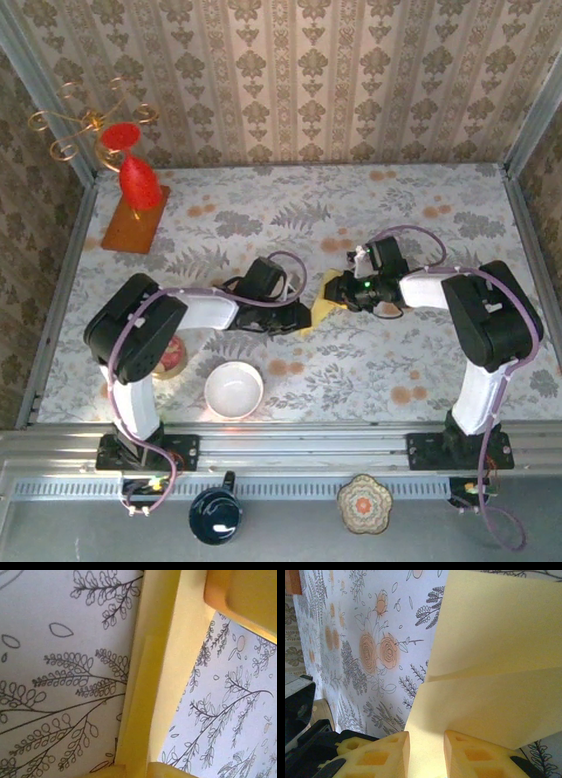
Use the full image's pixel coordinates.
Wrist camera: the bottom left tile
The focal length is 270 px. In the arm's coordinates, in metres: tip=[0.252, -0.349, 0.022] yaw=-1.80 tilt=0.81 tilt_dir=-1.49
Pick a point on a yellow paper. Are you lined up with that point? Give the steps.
Yellow paper: at (161, 646)
Where the gripper would land if it went straight down: (137, 776)
Error right in the image ≈ 0.011 m
Error up in the image ≈ 0.045 m
Image right, in the arm's axes = (cos(yaw), sin(yaw)) = (cos(-1.80), sin(-1.80)) = (-0.227, -0.974)
Image up, in the arm's axes = (-sin(yaw), cos(yaw)) = (0.974, -0.227)
Move = error right × image right + error up × image up = 0.011 × (-0.227, -0.974) + 0.045 × (0.974, -0.227) = (0.041, -0.021) m
Goal = tip + move = (0.252, -0.349) + (0.041, -0.021) = (0.293, -0.370) m
Length of the move = √(0.041² + (-0.021)²) = 0.046 m
Lined up (within 0.02 m)? 0.046 ≥ 0.02, so no
